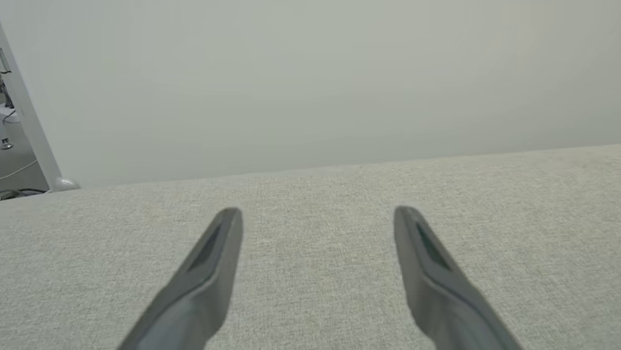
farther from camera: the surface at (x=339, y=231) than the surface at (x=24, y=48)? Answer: no
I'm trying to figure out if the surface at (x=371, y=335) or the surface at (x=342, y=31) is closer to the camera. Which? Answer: the surface at (x=371, y=335)
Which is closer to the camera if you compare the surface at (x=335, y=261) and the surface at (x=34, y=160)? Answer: the surface at (x=335, y=261)
